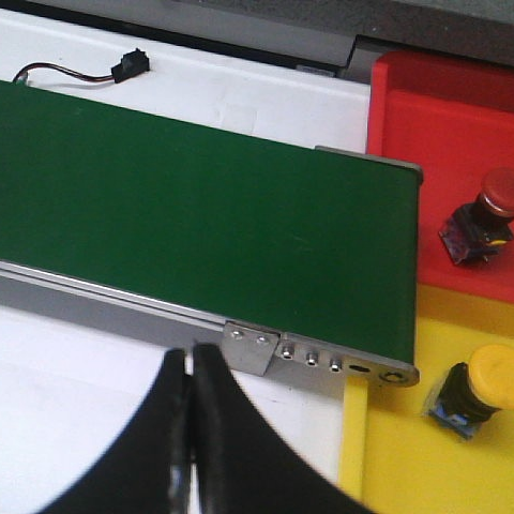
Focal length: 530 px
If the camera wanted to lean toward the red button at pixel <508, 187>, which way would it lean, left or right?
right
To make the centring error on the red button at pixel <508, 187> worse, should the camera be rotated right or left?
left
